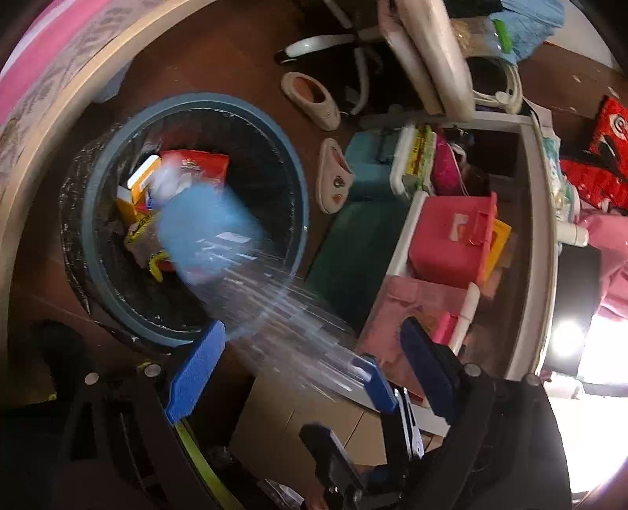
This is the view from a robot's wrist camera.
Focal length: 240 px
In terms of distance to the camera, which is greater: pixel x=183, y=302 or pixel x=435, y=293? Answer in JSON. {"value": "pixel x=435, y=293"}
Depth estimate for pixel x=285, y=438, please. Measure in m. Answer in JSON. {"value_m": 0.53}
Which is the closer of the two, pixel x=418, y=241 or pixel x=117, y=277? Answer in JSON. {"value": "pixel x=117, y=277"}
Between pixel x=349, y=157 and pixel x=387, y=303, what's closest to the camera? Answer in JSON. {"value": "pixel x=387, y=303"}
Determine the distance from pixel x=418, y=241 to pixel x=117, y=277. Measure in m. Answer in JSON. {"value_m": 0.62}
